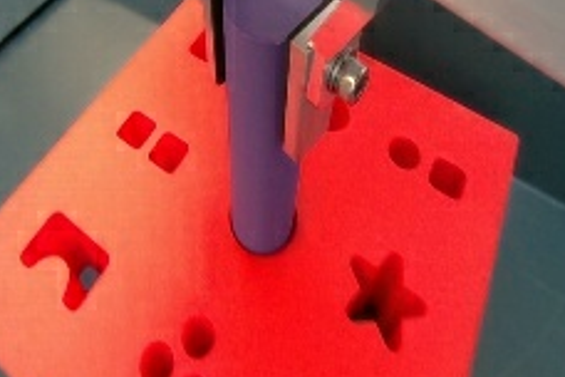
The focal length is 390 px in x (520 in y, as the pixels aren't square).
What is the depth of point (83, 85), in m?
0.312
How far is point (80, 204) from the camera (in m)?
0.206
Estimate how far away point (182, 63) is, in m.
0.254
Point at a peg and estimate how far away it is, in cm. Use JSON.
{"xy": [261, 115], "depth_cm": 13.7}
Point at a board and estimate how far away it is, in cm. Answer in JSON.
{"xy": [87, 363], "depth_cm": 17.0}
